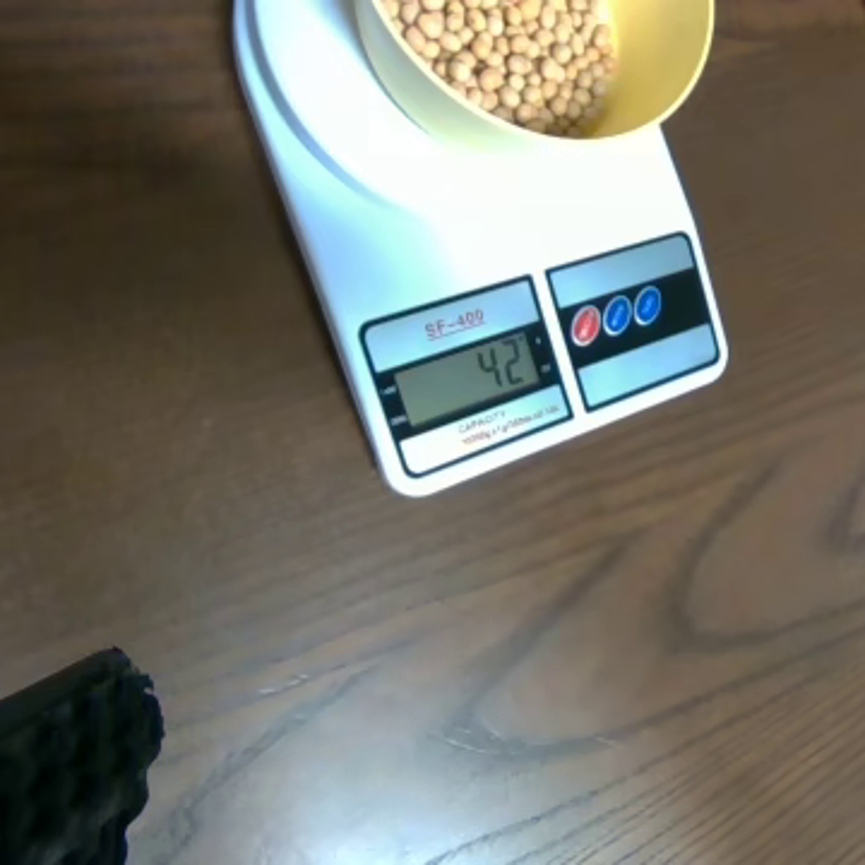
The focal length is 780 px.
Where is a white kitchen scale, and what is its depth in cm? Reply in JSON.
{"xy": [508, 265], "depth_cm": 28.2}
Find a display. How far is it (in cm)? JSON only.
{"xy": [486, 371], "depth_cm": 27.9}
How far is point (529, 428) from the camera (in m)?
0.286
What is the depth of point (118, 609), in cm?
24.2
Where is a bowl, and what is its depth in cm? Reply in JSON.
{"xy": [657, 82], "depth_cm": 26.0}
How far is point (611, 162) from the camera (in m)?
0.302
